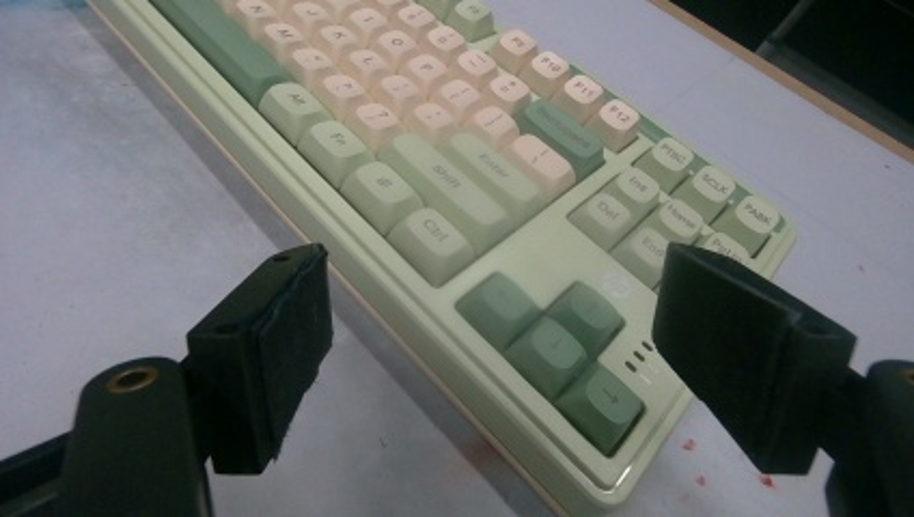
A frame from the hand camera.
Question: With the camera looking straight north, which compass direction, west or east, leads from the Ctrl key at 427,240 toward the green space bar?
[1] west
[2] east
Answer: 1

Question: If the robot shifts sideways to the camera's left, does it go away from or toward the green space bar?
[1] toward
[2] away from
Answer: 1

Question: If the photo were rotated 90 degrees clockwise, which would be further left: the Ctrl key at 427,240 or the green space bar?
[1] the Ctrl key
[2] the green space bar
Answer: 1

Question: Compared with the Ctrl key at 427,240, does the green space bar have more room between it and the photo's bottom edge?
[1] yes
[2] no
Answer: 1

